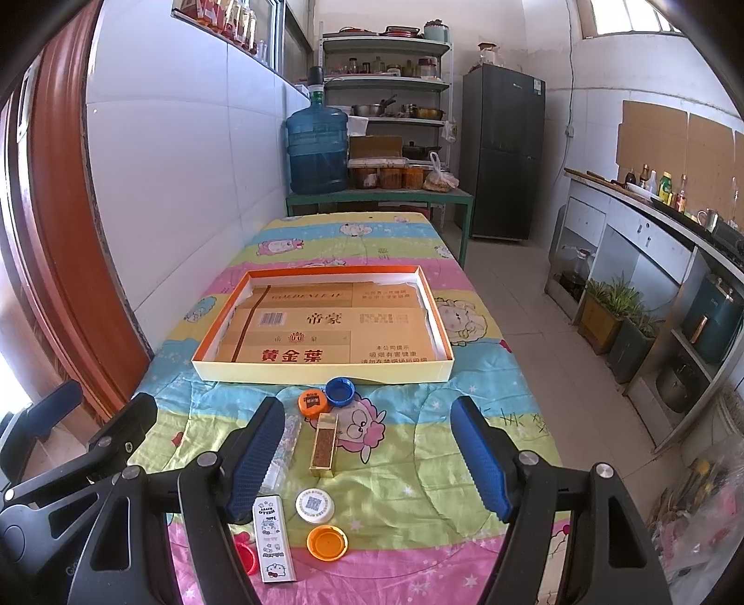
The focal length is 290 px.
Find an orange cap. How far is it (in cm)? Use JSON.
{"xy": [326, 541], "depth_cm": 17.4}
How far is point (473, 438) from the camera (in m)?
0.089
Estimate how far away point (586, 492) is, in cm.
5.5
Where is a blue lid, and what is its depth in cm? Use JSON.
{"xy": [339, 389], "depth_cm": 30.0}
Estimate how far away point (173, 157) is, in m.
0.337
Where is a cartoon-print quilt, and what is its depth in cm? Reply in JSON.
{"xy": [414, 520], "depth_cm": 19.0}
